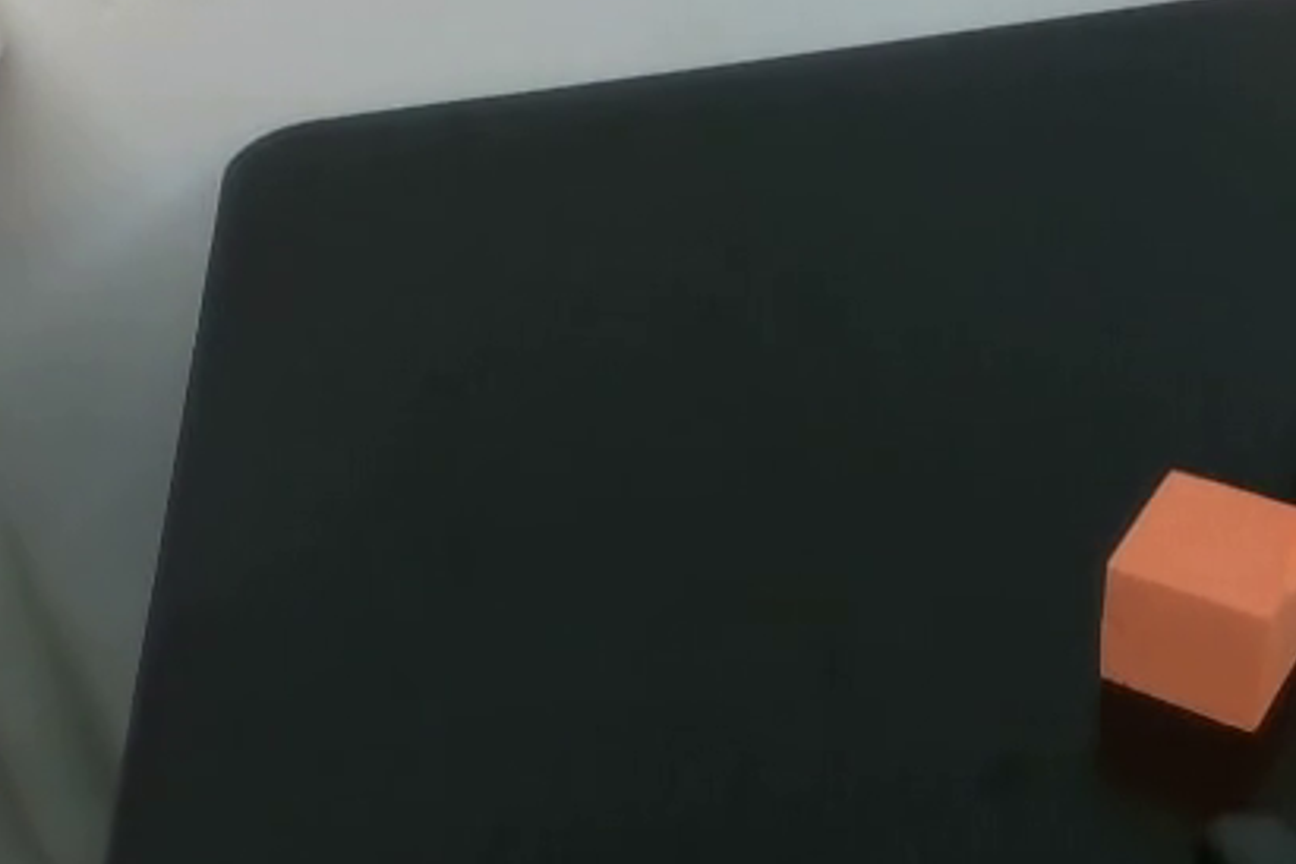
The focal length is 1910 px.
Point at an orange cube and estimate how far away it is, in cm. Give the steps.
Position in the image: (1215, 575)
Opposite edges: (1175, 704), (1245, 492)
Size in pixels = √((1245 - 1175)² + (704 - 492)²) = 223 px
Actual size ≈ 5.4 cm
Distance from the camera = focal length · actual size / size in pixels = 1910 · 5.4 / 223 = 46.3 cm
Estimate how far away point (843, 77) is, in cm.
72.2
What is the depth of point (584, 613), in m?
0.51
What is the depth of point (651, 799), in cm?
45.7
